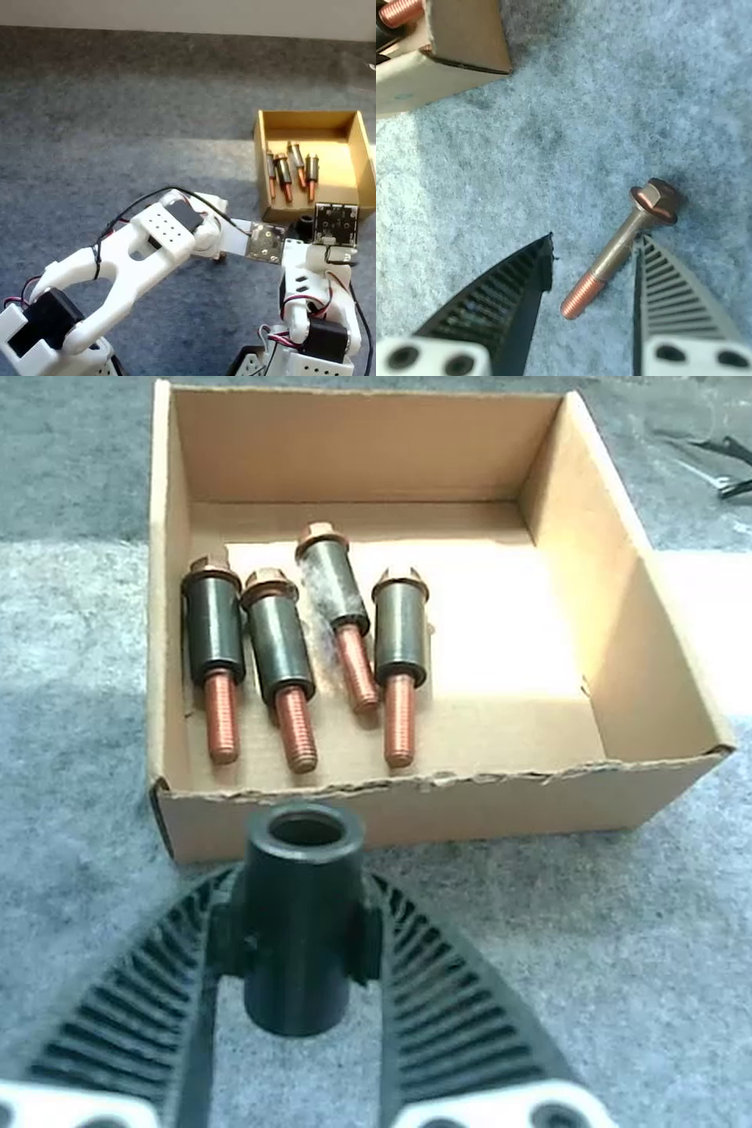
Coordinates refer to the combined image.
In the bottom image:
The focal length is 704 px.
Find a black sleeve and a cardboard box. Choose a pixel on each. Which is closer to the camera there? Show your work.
Black sleeve: at (304, 915), depth ≈ 10.6 cm
Cardboard box: at (445, 798), depth ≈ 18.6 cm
Depths: 10.6 < 18.6
Closer: black sleeve
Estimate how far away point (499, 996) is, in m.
0.091
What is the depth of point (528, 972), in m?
0.204
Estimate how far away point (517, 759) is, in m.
0.239
